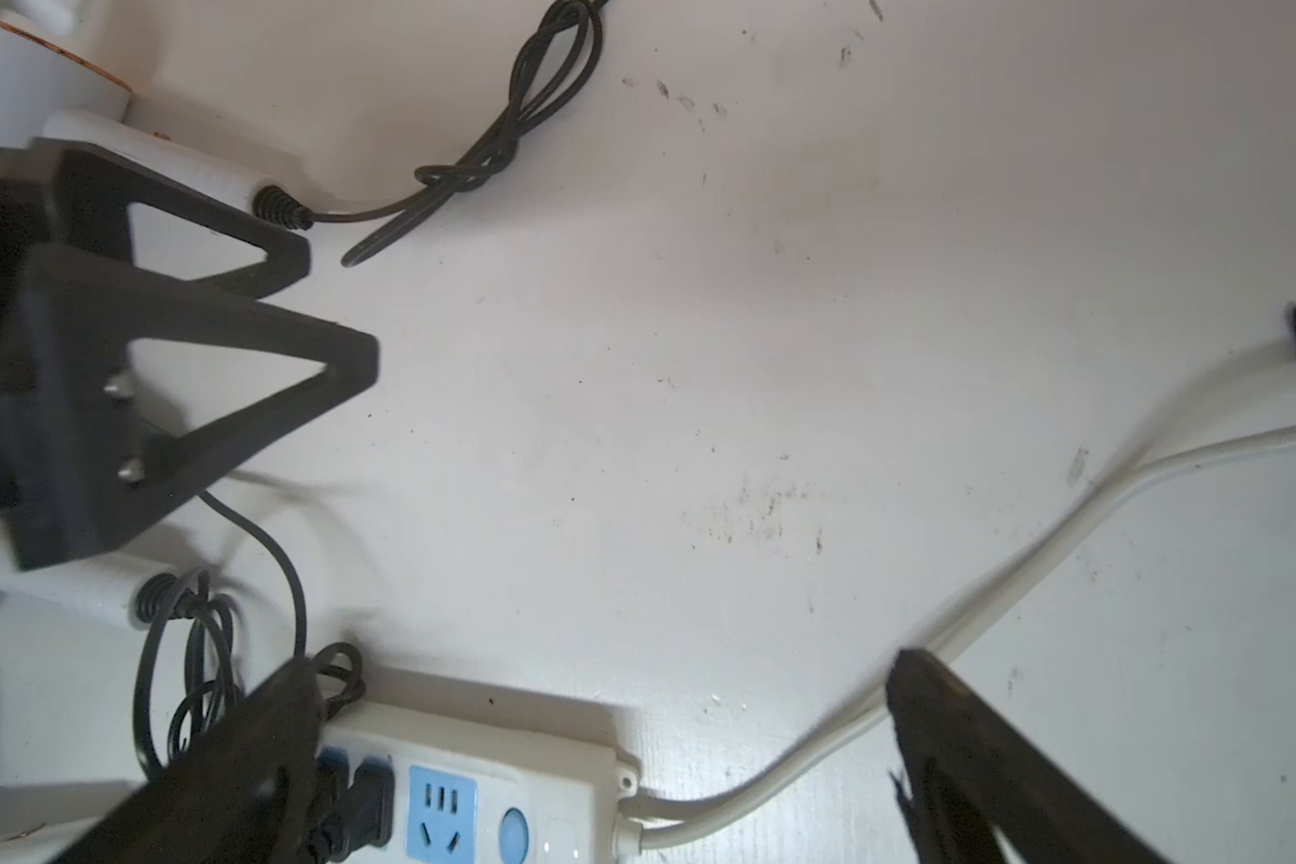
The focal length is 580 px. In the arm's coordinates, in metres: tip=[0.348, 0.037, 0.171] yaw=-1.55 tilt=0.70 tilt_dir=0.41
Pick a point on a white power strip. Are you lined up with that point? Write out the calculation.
White power strip: pixel (506, 801)
Going straight down, the gripper lands at: (707, 564)
Gap right in the picture ≈ -0.079 m
Gap up in the picture ≈ -0.087 m
Picture right, in the arm's axes = (cos(yaw), sin(yaw)) = (cos(-1.55), sin(-1.55)) = (0.021, -1.000)
Picture up, in the arm's axes = (-sin(yaw), cos(yaw)) = (1.000, 0.021)
Move = gap right · picture right + gap up · picture up = -0.079 · (0.021, -1.000) + (-0.087) · (1.000, 0.021) = (-0.089, 0.077) m
Goal = tip + move = (0.348, 0.037) + (-0.089, 0.077) = (0.259, 0.114) m
Distance to move = √((-0.089)² + 0.077²) = 0.118 m
Lined up (within 0.02 m)? 0.118 ≥ 0.02, so no
